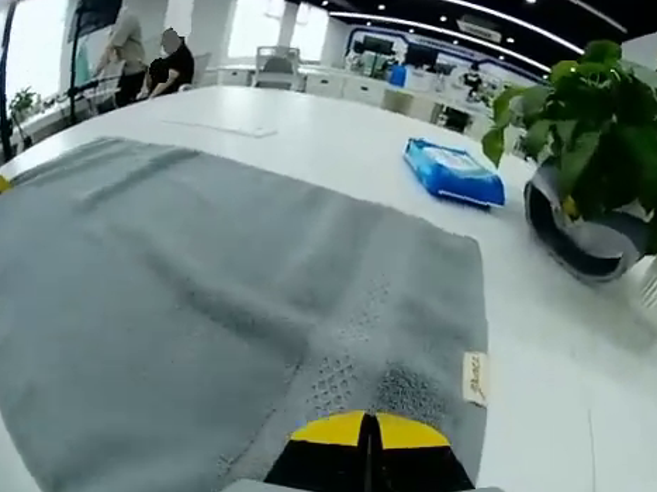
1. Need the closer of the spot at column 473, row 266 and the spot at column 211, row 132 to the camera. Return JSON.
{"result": "spot at column 473, row 266"}
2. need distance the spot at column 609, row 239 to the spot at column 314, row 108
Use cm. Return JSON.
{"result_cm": 68.0}
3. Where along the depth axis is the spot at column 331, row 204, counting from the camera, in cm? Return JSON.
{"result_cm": 28.1}
